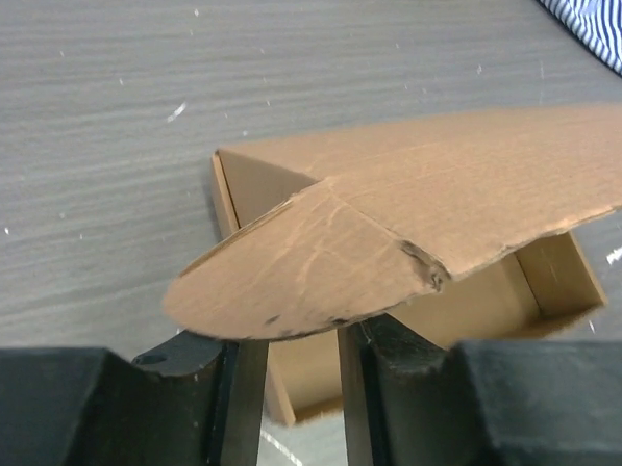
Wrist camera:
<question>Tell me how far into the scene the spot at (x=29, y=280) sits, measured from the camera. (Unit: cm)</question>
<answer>27.7cm</answer>
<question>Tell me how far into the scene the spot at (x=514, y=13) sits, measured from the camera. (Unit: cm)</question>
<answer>52.8cm</answer>
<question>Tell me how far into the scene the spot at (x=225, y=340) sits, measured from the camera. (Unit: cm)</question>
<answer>8.5cm</answer>
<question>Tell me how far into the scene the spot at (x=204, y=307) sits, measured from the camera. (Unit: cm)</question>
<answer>9.2cm</answer>
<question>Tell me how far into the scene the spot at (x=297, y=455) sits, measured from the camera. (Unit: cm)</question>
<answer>27.6cm</answer>
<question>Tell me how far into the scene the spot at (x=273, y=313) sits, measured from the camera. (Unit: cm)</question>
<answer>8.4cm</answer>
